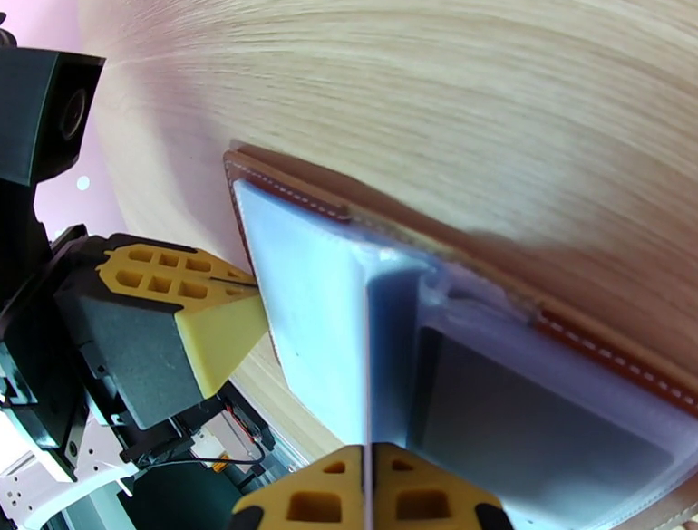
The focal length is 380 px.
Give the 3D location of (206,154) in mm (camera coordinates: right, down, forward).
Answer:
(-54, -42, 132)

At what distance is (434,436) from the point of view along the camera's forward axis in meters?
0.090

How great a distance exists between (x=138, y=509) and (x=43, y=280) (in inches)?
141.67

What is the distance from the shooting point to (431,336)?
3.00 inches

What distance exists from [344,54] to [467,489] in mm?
88

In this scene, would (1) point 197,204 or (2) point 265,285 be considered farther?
(1) point 197,204

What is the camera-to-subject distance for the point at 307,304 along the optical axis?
103 mm

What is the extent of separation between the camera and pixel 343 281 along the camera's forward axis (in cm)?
8.6

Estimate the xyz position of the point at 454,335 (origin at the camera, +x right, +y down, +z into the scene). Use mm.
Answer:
(20, 14, 71)

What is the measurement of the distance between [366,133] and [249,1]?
0.048 metres

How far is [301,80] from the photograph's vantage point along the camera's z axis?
7.5 cm

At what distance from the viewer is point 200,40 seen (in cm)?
9.7

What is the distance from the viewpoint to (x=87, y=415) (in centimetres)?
11.7

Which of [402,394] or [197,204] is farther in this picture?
[197,204]

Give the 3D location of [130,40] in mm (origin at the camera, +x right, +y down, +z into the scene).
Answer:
(-119, -121, 149)

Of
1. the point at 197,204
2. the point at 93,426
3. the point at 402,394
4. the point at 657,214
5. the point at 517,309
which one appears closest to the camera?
the point at 657,214

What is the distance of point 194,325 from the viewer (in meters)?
0.107

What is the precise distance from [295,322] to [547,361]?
76 millimetres

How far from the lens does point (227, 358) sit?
0.123 meters

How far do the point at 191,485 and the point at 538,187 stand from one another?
3598mm

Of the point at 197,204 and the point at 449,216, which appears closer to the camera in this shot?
the point at 449,216

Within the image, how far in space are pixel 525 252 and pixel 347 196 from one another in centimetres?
4.2

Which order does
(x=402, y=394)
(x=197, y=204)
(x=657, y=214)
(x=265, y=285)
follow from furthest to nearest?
(x=197, y=204) → (x=265, y=285) → (x=402, y=394) → (x=657, y=214)
